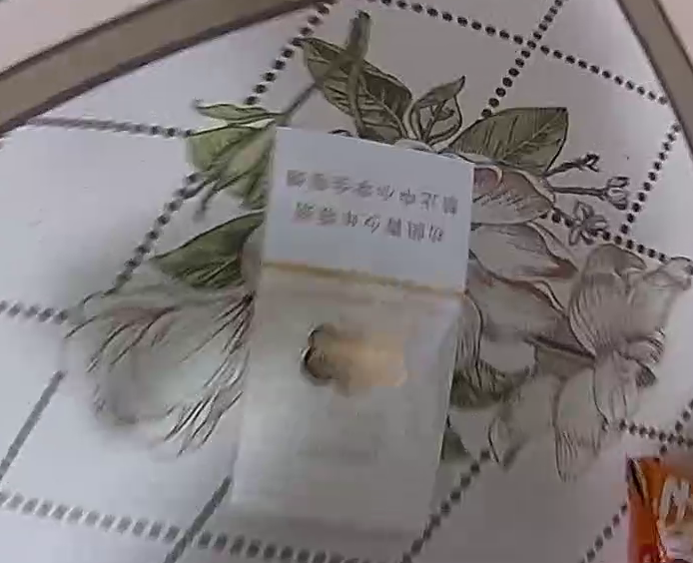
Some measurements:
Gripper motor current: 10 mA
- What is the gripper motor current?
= 10 mA
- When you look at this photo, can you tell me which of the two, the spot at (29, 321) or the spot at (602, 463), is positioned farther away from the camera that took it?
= spot at (602, 463)
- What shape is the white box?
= The white box is rectangular.
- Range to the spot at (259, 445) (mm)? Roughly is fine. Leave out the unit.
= 156
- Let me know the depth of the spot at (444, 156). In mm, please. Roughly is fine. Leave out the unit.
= 177
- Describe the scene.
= A white box with printed characters on its upper part lies on a pale surface decorated with flowers, leaves and dotted lines. Part of a shiny orange packet shows at the lower right, and brownish bands cross the top corners.
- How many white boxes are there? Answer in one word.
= One
